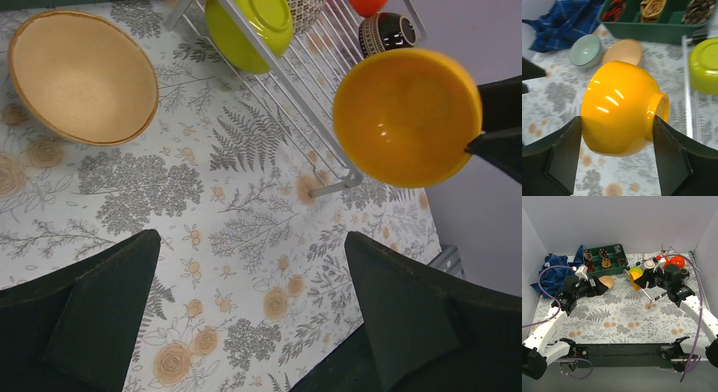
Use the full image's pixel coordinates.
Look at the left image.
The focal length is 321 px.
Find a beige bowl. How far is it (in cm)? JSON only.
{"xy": [82, 77], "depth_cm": 30.2}
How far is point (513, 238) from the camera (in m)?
0.657
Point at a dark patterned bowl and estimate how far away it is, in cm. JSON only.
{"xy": [391, 31], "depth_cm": 52.1}
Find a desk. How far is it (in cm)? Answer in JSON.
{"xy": [138, 180], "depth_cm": 33.3}
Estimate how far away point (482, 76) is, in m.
0.623
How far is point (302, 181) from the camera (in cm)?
47.9
